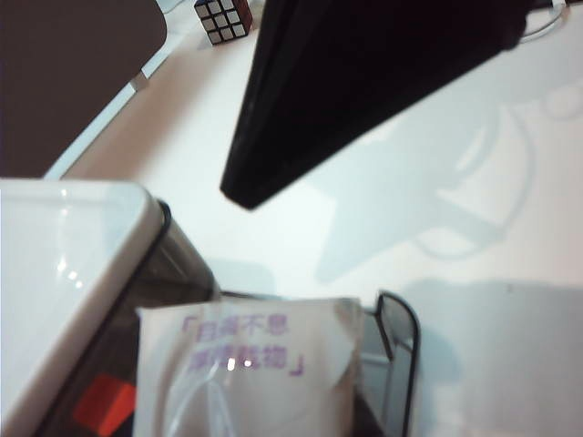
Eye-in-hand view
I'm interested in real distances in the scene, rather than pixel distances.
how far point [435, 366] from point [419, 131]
20.9 centimetres
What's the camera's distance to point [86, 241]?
13.6 centimetres
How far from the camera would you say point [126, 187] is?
15.0 centimetres
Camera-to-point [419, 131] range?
36.3 centimetres
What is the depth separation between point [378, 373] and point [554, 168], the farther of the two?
6.4 centimetres
